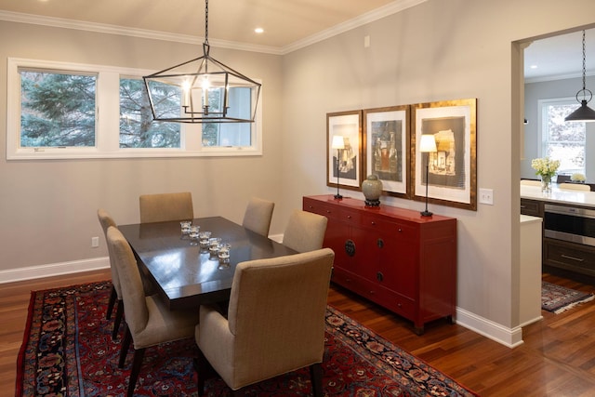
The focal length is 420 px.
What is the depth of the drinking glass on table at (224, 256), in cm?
266.0
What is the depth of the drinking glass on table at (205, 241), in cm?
309.6
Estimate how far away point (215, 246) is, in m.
2.878
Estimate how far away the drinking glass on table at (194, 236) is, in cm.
328.9
